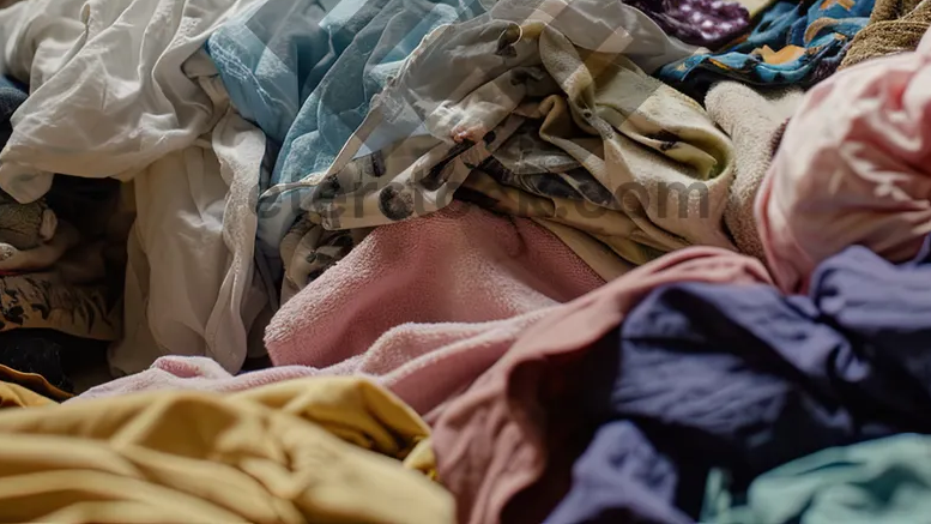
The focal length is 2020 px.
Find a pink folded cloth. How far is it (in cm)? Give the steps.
Position in the image: (407, 308)
Edge pixels: (84, 395), (575, 257)
Apparent size = sqrt((575 - 84)^2 + (395 - 257)^2) = 510 px
True size: about 42.8 cm
Depth = focal length * true size / apparent size = 2020 * 42.8 / 510 = 169.5 cm
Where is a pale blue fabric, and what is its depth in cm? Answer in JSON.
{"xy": [345, 42], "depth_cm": 182.3}
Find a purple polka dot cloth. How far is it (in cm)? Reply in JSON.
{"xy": [684, 11], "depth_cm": 187.1}
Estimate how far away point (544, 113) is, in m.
1.733
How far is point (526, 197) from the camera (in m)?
1.724
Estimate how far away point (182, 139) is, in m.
1.785
